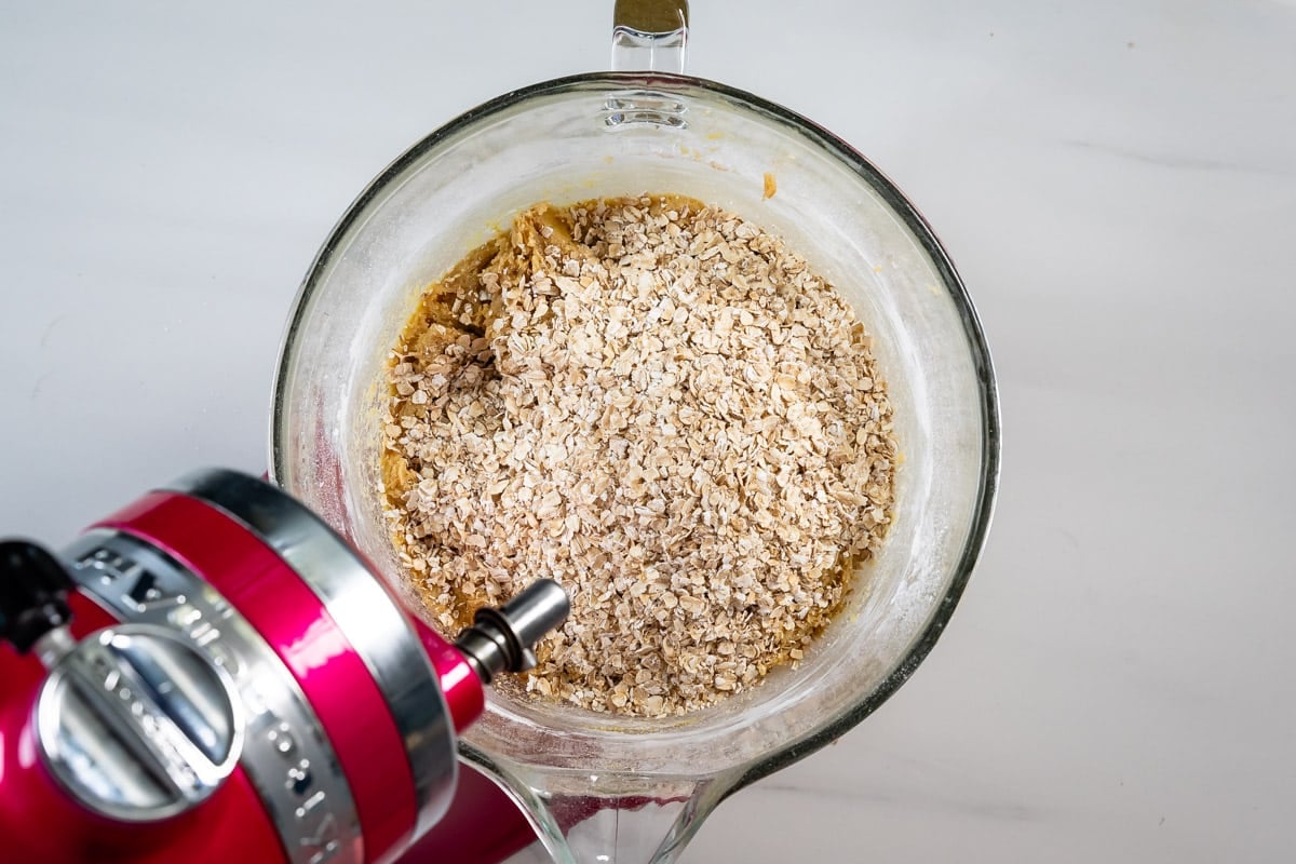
<question>What distance is the chrome mixer trim near (352, 619) from the camera at (centimetres)? Just the number.</question>
<answer>32.9</answer>
<question>i need the depth for the bowl rim
Report lengths in centimetres. Just the number.</question>
<answer>45.5</answer>
<question>camera-to-spot at pixel (1189, 335) minus camera-to-spot at pixel (525, 340) (centimetres)? Just the number.</question>
<answer>11.9</answer>
<question>What is the depth value of the pile of oats (centimetres)? Just the number.</question>
<answer>45.9</answer>
<question>What's the straight distance from the bowl rim near (895, 207) over to the pile of oats near (640, 446) (centimetres)? Just the number.</question>
<answer>11.7</answer>
<question>How far does the camera sit from the spot at pixel (942, 514) (centimetres)? Just the number.</question>
<answer>47.1</answer>
